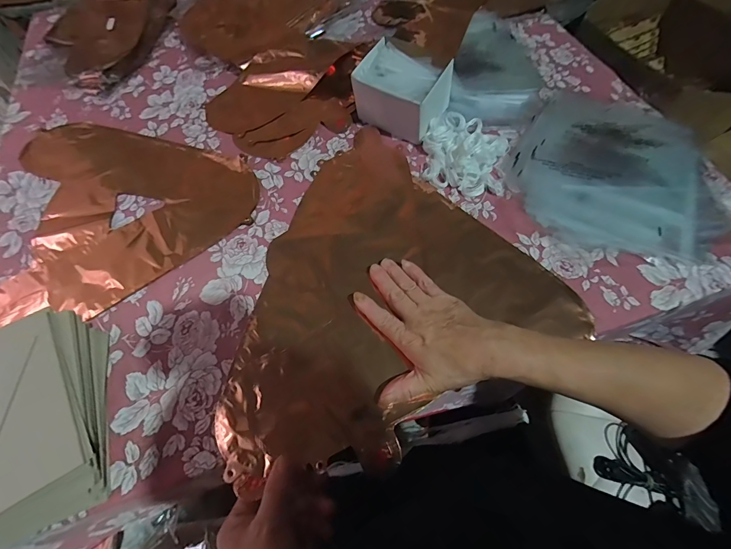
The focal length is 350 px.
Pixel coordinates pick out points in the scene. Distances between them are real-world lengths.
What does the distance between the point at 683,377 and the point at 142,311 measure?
1.765 ft

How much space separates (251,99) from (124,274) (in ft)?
1.118

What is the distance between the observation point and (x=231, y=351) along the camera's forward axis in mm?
387

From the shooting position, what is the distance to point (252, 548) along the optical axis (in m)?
0.270

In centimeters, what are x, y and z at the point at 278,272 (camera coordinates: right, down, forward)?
(-10.8, -0.3, 43.0)

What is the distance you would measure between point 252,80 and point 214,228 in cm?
29.4

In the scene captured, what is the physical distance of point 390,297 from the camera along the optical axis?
0.392 meters

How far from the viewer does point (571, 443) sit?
0.630 meters

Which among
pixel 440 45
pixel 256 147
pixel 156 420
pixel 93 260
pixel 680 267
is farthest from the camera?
pixel 440 45

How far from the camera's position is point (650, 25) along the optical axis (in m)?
1.192

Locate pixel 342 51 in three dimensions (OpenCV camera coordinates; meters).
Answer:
(-0.037, -0.361, 0.563)

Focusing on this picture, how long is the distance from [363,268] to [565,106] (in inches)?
16.33

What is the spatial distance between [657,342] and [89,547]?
2.885ft

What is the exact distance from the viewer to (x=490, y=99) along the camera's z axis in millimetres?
544

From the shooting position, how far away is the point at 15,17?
809 mm

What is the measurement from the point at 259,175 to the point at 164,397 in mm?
312

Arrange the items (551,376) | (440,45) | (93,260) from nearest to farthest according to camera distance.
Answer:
(551,376) → (93,260) → (440,45)

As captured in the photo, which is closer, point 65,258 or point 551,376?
point 551,376

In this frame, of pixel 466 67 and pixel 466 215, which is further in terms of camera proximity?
pixel 466 67

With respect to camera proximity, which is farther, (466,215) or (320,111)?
(320,111)

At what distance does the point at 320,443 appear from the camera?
1.107 ft

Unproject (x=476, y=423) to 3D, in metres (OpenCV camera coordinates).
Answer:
(0.176, 0.236, 0.550)

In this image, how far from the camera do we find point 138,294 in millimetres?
422
